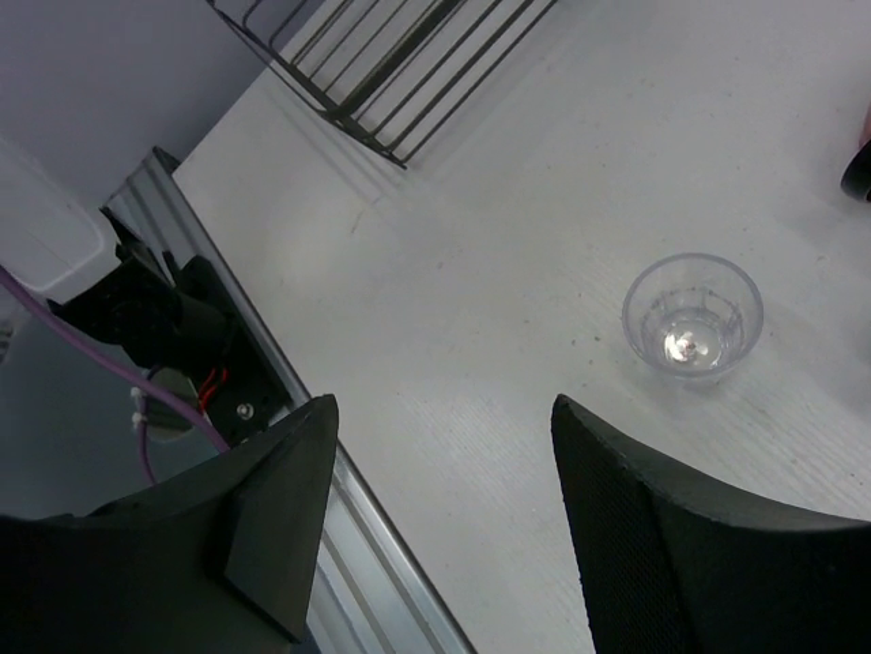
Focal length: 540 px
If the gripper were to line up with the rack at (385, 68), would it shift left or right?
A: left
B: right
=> A
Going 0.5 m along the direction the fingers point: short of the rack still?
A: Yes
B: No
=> B
